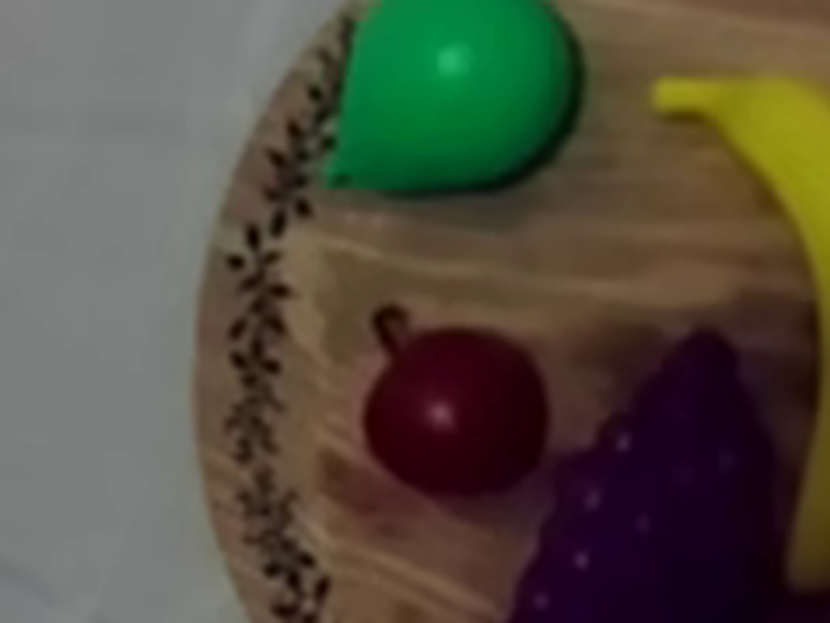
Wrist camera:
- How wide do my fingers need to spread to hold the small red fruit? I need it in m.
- 0.049 m
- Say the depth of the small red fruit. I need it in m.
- 0.361 m
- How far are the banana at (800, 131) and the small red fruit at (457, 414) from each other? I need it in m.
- 0.117 m
